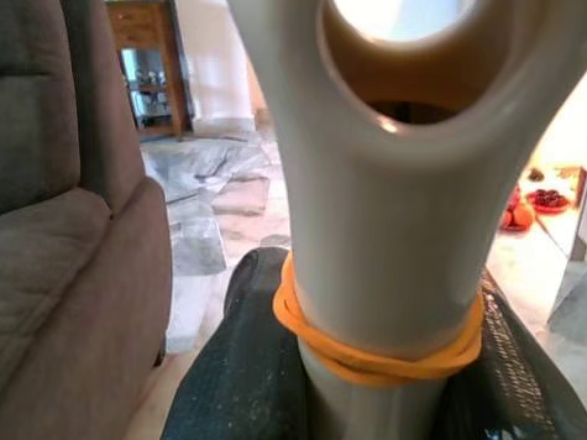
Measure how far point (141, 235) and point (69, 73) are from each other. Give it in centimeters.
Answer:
Roughly 29 centimeters in a straight line.
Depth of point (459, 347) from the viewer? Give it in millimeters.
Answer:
59 millimeters from the camera.
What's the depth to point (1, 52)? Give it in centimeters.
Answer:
Looks like 83 centimeters.
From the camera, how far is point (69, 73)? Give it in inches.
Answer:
34 inches or so.
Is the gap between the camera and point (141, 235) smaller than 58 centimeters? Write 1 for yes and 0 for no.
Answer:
0
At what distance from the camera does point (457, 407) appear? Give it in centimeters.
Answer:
I'd estimate 6 centimeters.
